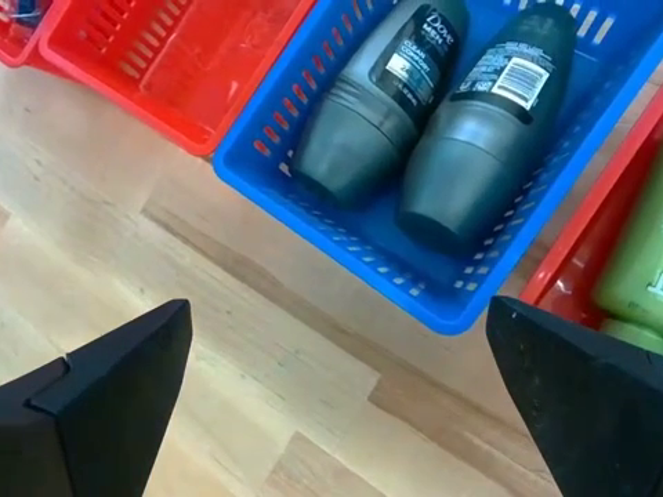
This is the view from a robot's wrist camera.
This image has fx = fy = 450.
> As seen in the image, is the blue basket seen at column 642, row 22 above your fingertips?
Yes.
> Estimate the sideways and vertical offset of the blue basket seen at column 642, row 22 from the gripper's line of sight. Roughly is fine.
12cm right and 8cm up.
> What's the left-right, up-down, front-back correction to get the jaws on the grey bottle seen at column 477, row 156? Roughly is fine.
5cm right, 3cm up and 7cm forward to get there.
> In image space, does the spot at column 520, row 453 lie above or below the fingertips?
The spot at column 520, row 453 appears below the fingertips in the image.
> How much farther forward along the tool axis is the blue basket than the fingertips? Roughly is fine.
9cm more.
